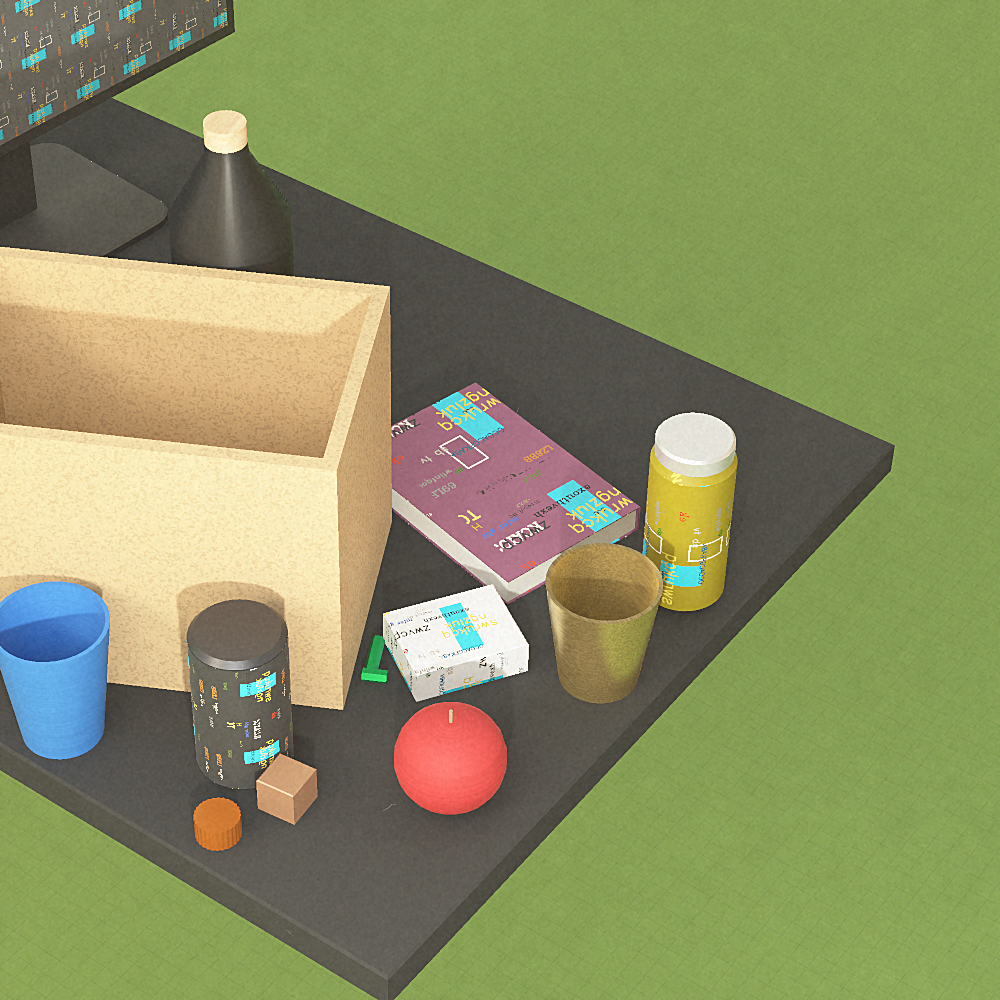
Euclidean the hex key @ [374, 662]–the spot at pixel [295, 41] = 7 feet
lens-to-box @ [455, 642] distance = 6 feet
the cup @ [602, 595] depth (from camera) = 6 feet
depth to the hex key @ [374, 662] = 6 feet
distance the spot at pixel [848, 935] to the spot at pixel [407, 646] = 3 feet
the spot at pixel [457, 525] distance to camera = 6 feet
